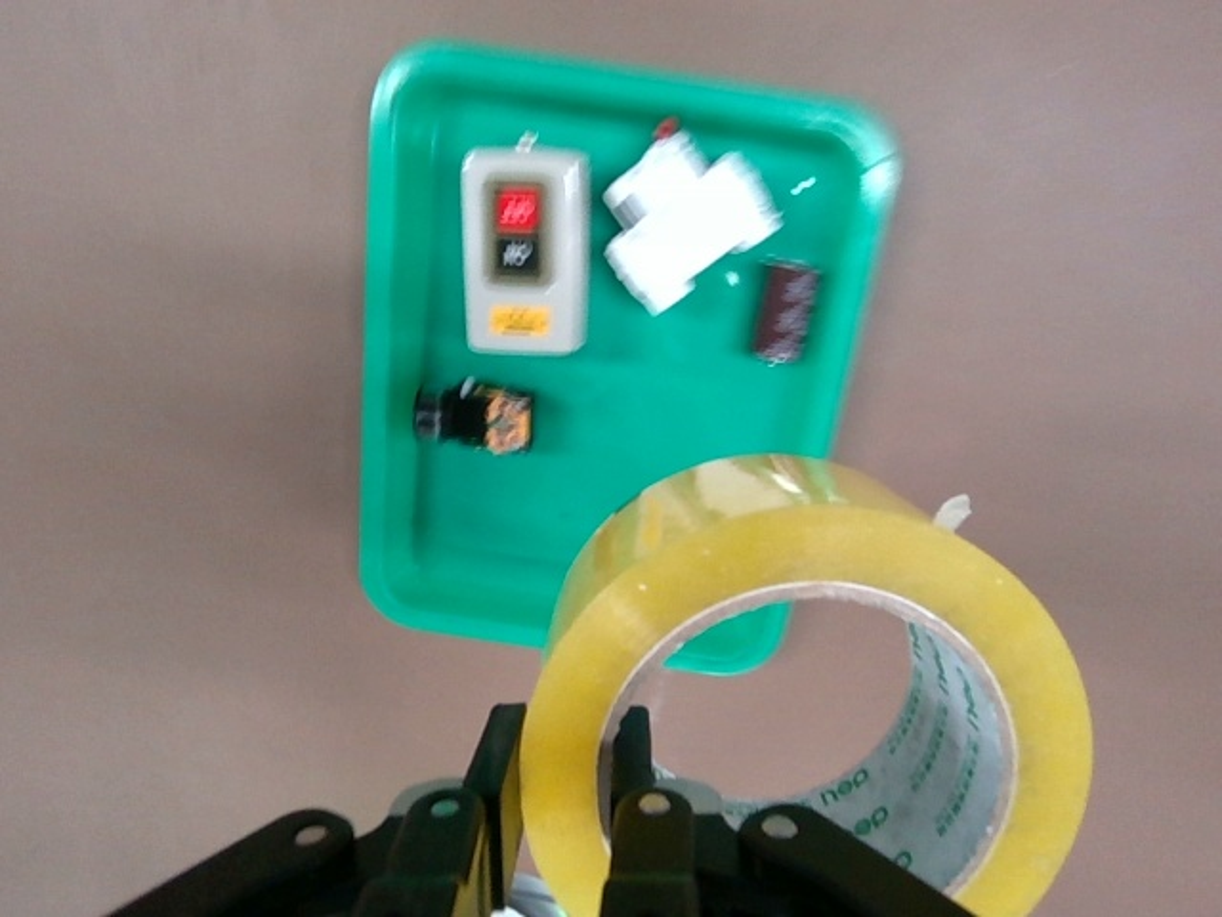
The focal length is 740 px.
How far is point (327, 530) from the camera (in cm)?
48.1
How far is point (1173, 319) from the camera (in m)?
0.404
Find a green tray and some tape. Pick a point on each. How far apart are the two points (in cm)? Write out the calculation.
Green tray: at (472, 535), depth ≈ 47.4 cm
Tape: at (969, 793), depth ≈ 14.8 cm
Offset across the image ≈ 16.5 cm
Depth offset = 47.4 - 14.8 = 32.6 cm
Distance = sqrt(offset across the image^2 + depth offset^2) = sqrt(16.5^2 + 32.6^2) = 36.5 cm
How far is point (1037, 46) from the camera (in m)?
0.363
